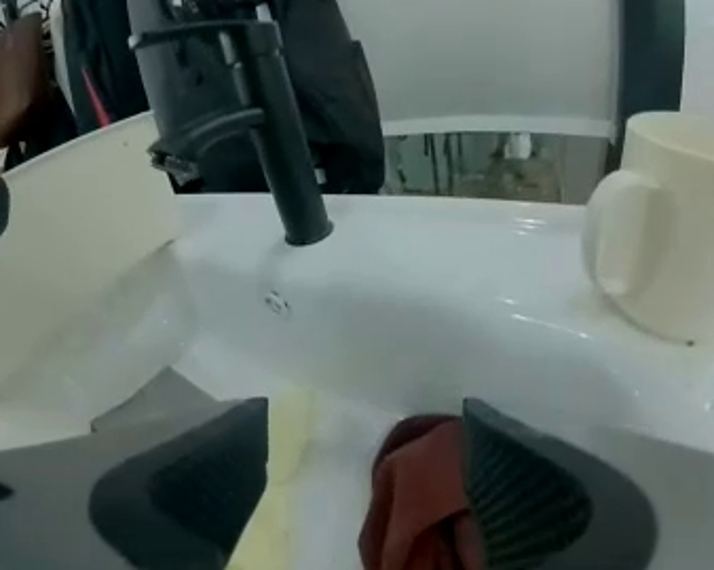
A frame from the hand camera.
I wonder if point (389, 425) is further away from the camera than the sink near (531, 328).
Yep

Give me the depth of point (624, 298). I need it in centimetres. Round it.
14 cm

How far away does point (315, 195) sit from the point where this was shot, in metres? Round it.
0.26 m

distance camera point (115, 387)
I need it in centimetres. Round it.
30 cm

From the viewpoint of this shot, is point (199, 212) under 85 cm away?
Yep

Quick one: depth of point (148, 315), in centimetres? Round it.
36 cm

